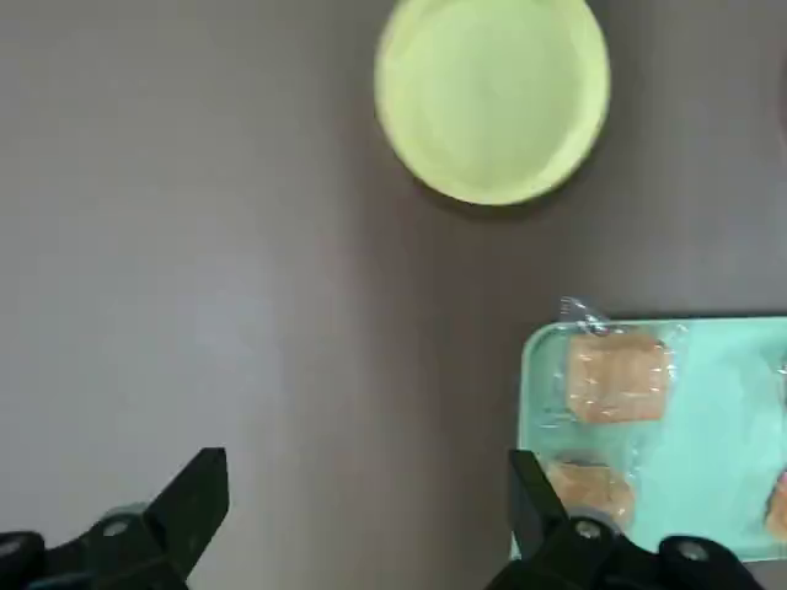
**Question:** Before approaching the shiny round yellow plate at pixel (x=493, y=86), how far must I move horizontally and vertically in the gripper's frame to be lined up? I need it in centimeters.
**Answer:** Move the gripper 8.4 cm right and 19.5 cm up.

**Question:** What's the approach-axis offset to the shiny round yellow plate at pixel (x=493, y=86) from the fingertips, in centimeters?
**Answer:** 25.8 cm from the fingertips.

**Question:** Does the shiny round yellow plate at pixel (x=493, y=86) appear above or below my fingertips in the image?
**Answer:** In the image, the shiny round yellow plate at pixel (x=493, y=86) is above the fingertips.

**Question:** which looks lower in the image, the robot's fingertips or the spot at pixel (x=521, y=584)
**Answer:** In the image, the spot at pixel (x=521, y=584) appears lower than the robot's fingertips.

